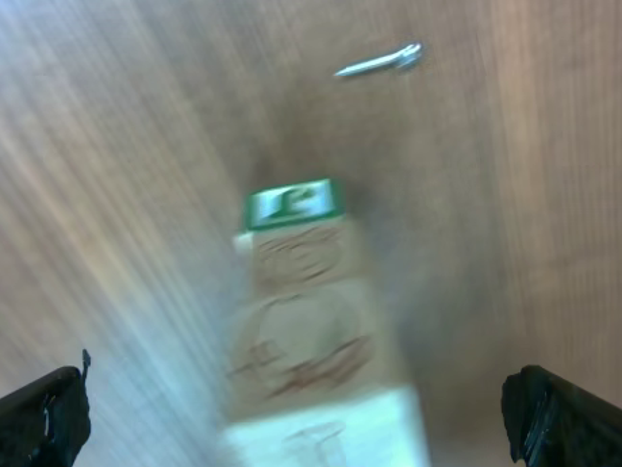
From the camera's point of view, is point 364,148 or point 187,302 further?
point 187,302

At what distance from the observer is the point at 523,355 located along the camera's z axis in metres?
0.198

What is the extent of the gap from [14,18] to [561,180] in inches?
7.10

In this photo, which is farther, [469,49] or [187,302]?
[187,302]

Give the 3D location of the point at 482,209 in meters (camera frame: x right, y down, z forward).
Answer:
(0.062, -0.009, 0.160)

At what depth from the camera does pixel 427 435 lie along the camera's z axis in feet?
0.719

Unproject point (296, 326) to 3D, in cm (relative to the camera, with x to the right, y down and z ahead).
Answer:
(-0.3, 1.8, 8.6)

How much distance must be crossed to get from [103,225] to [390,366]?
0.386 ft

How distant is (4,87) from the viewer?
127 millimetres

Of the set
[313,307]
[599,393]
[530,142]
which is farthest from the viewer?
[599,393]

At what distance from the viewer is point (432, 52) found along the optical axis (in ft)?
0.434

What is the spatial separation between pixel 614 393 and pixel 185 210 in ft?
0.725

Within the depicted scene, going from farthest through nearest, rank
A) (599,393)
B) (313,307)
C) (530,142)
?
(599,393), (530,142), (313,307)

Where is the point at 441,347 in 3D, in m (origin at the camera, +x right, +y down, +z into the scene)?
(0.057, 0.049, 0.191)

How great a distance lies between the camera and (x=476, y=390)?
20.7 cm

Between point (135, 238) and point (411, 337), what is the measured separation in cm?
11.7

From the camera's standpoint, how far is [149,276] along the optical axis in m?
0.162

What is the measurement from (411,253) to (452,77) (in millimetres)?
64

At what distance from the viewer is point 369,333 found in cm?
8.0

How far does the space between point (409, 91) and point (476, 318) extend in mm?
101

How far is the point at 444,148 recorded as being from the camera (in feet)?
0.483

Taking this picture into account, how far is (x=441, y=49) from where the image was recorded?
132 millimetres

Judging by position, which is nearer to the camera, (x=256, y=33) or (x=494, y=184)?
(x=256, y=33)
